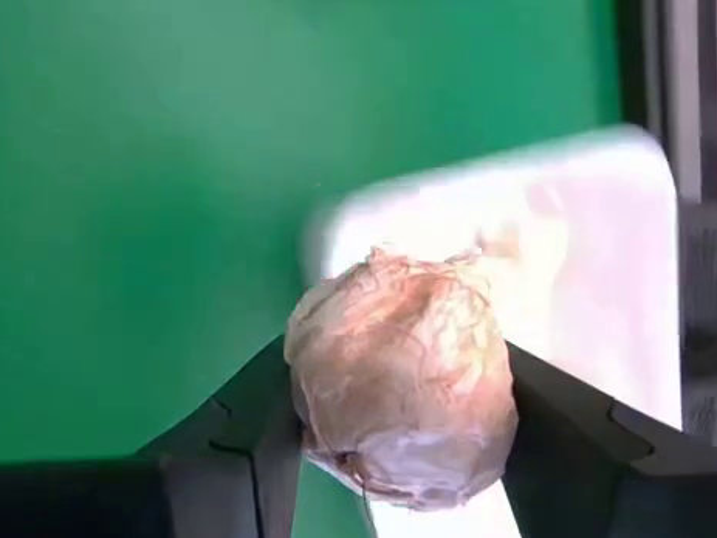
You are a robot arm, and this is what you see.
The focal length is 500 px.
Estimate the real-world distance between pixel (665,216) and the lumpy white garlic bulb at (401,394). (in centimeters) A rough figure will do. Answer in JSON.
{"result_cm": 16}
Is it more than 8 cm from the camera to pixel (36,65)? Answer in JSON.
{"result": true}
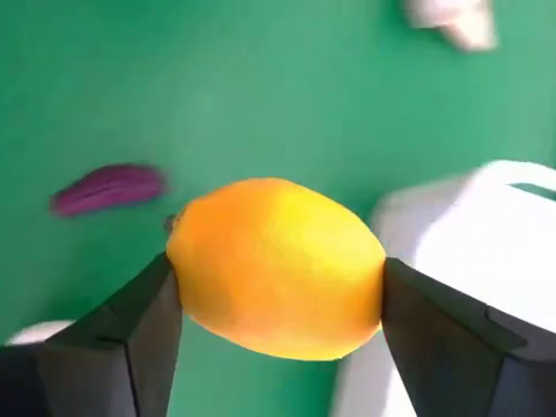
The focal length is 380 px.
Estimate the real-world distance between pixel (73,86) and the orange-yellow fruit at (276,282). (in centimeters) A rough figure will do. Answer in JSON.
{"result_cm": 17}
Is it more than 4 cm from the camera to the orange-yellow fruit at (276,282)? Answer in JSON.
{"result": true}
